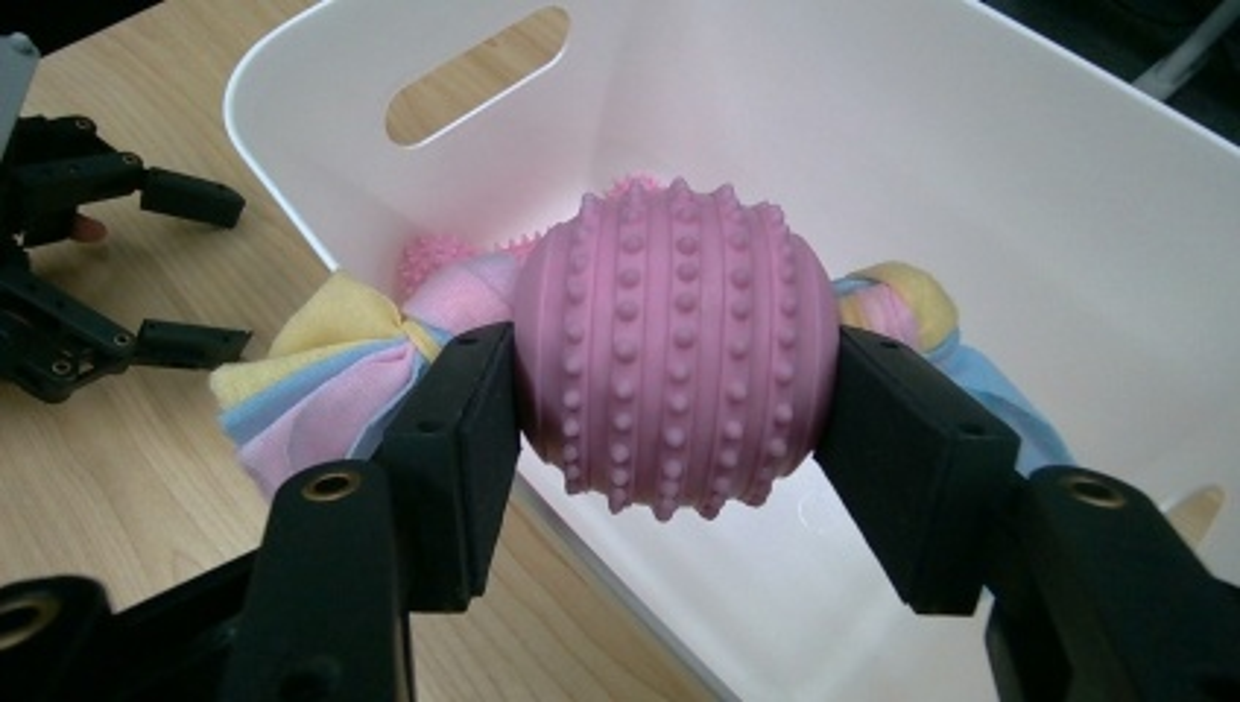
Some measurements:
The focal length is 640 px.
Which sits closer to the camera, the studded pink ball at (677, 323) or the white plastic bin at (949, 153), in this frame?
The studded pink ball is closer.
